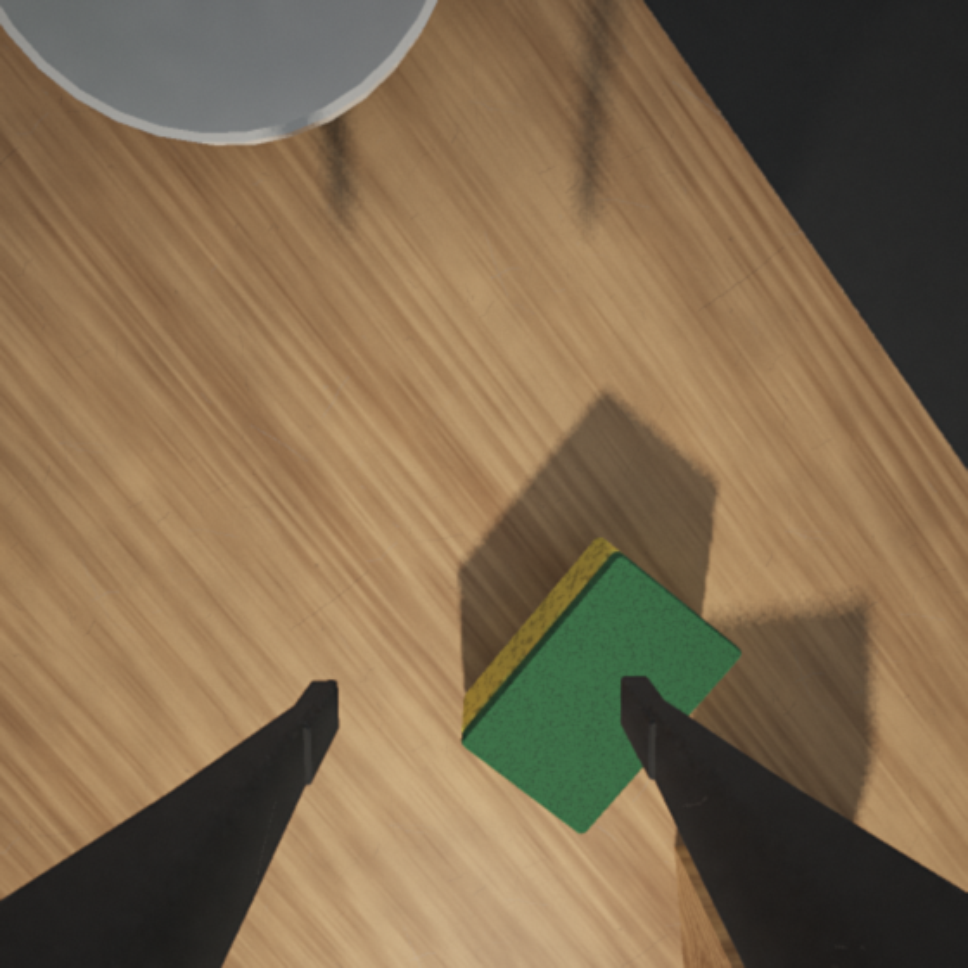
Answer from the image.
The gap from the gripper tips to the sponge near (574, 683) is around 6.1cm.
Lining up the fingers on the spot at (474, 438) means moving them 0.2cm left and 7.2cm up.
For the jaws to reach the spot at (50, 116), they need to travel 16.8cm left, 19.8cm up and 7.6cm forward.
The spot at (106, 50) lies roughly 25.6cm from the fingertips.
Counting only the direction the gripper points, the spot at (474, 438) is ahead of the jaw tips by 7.8cm.
